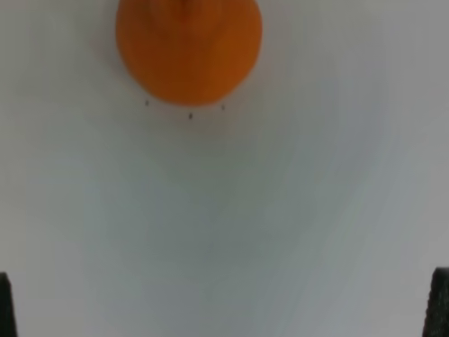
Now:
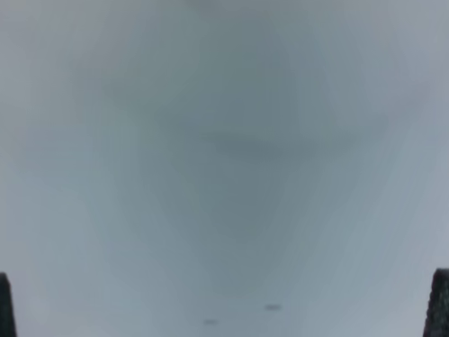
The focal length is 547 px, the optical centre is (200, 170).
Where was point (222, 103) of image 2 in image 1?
out of view
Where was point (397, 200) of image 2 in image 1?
out of view
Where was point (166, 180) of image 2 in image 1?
out of view
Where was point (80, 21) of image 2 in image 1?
out of view
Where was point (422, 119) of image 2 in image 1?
out of view
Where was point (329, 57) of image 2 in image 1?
out of view
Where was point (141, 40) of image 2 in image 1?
out of view
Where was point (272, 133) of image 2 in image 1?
out of view
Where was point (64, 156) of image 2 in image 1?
out of view
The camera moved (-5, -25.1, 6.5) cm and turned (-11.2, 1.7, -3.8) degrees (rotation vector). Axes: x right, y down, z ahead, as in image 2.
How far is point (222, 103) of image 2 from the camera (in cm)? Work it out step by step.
Match in image 1: out of view, so can't triangulate
Depth ≈ 25.6 cm
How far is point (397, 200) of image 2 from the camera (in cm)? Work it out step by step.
Match in image 1: out of view, so can't triangulate
Depth ≈ 26.3 cm
